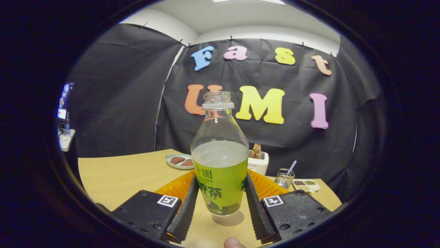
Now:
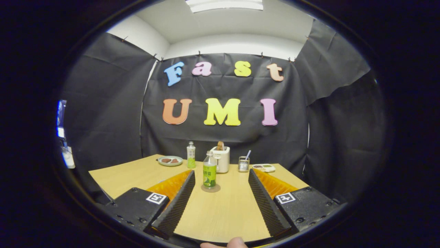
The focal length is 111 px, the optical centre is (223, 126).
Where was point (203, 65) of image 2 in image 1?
[236, 49]
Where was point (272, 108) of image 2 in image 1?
[323, 106]
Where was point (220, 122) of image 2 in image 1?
[257, 117]
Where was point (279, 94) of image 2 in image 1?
[329, 90]
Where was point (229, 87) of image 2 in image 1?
[270, 75]
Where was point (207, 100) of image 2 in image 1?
[241, 88]
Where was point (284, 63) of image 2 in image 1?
[327, 57]
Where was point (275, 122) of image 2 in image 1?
[326, 125]
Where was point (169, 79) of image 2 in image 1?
[197, 63]
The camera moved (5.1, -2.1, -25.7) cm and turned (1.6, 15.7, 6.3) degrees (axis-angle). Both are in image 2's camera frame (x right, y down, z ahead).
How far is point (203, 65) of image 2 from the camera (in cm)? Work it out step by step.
Match in image 1: (236, 49)
Lens distortion: too large to triangulate
Depth ≈ 110.3 cm
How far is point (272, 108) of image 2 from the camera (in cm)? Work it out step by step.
Match in image 1: (323, 106)
Lens distortion: too large to triangulate
Depth ≈ 95.9 cm
